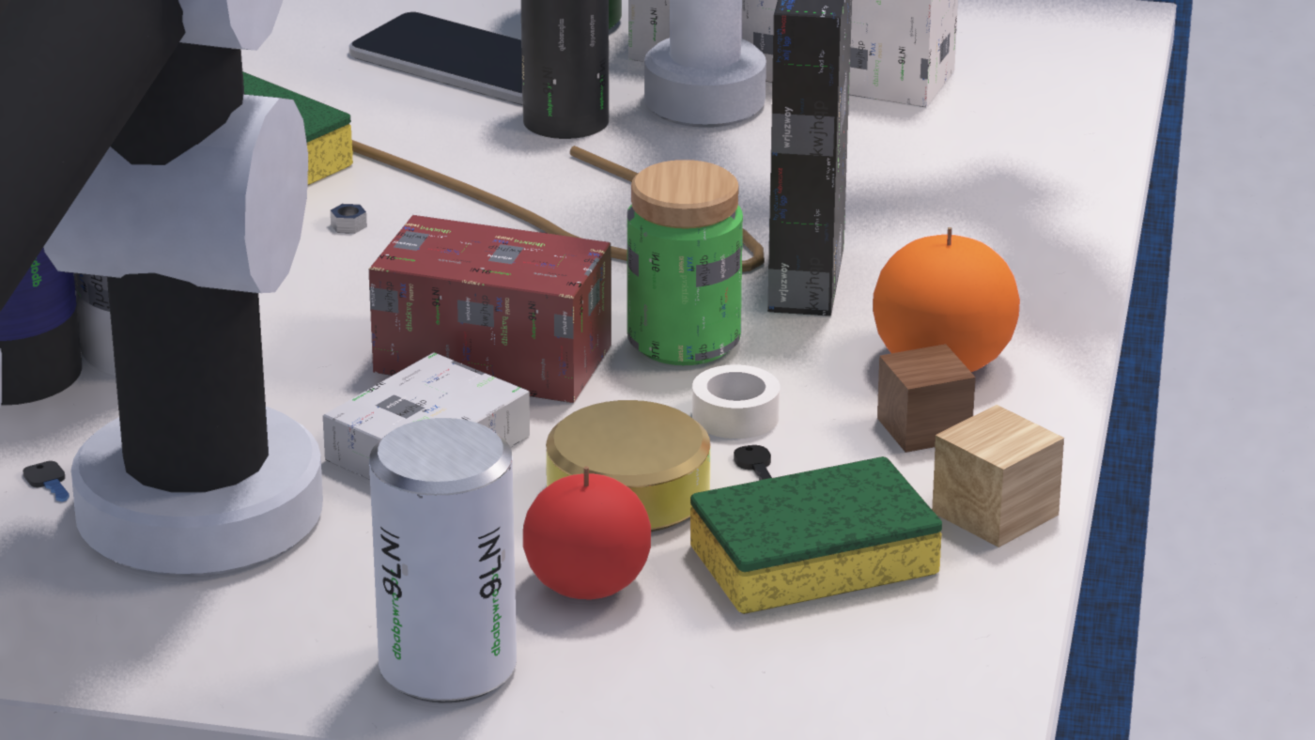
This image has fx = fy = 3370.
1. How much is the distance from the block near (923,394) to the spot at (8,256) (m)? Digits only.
0.54
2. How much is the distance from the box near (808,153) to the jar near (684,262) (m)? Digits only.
0.10
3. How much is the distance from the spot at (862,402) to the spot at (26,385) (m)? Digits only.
0.46
